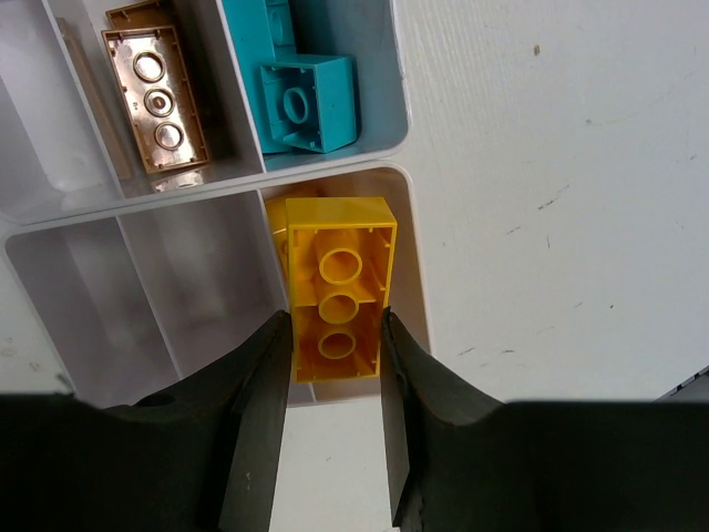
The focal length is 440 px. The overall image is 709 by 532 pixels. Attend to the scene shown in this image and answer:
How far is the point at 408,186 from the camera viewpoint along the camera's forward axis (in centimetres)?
14.6

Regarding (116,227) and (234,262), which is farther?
(234,262)

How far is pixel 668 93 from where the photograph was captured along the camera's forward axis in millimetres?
350

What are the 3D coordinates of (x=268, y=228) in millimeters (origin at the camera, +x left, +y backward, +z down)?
(31, -158, -16)

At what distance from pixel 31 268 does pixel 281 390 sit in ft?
0.442

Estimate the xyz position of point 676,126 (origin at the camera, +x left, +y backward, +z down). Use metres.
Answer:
(-0.273, -0.364, -0.123)

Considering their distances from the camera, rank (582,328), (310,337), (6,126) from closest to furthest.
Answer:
(310,337), (6,126), (582,328)

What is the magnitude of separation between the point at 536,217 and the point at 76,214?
1.008 feet

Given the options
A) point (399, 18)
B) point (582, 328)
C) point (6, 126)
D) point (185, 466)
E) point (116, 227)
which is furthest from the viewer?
point (582, 328)

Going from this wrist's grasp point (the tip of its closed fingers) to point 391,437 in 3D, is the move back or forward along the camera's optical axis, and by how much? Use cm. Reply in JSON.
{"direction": "back", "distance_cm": 4.6}

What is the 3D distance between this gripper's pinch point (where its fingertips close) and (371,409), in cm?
21.2

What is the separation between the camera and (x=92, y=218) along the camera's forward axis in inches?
6.25

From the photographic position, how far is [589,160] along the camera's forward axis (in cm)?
34.3

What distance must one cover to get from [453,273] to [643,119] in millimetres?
204

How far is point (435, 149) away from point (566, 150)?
0.376ft

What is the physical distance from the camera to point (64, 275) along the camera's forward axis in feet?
0.708

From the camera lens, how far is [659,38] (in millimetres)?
331

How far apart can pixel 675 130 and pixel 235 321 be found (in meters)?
0.390

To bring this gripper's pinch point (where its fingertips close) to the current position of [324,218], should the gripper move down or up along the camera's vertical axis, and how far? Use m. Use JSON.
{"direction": "up", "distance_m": 0.032}

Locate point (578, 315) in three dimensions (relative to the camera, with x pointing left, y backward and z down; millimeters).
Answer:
(-202, -390, 39)

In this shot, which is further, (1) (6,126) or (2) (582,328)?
(2) (582,328)

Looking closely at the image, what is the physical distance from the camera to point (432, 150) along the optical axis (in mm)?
294

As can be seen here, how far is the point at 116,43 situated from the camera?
196mm

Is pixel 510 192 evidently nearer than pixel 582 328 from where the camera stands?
Yes

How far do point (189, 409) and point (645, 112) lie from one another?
0.412 meters

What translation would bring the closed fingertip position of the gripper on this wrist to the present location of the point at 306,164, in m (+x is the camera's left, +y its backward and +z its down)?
(0.011, -0.002, -0.054)

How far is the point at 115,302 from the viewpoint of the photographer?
24.9cm
